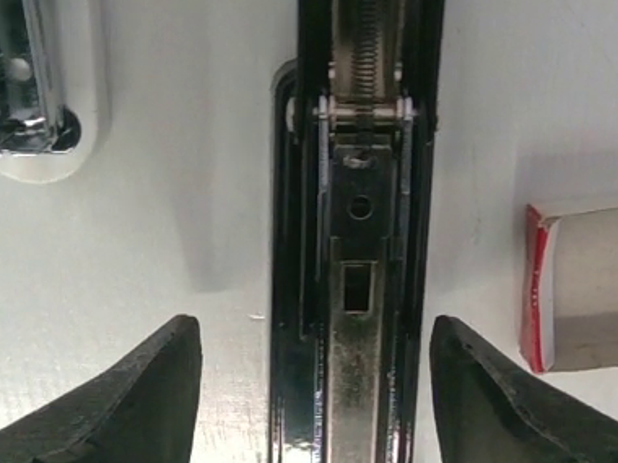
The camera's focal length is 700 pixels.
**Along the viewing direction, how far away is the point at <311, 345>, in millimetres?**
131 millimetres

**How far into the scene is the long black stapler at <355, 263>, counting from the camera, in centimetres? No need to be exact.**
12 centimetres

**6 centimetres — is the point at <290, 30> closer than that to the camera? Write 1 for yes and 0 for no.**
0

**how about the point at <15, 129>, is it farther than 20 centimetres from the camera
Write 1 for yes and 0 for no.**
0

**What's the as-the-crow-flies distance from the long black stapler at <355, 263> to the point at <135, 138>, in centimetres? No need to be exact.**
5 centimetres

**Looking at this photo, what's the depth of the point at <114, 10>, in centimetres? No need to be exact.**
14 centimetres

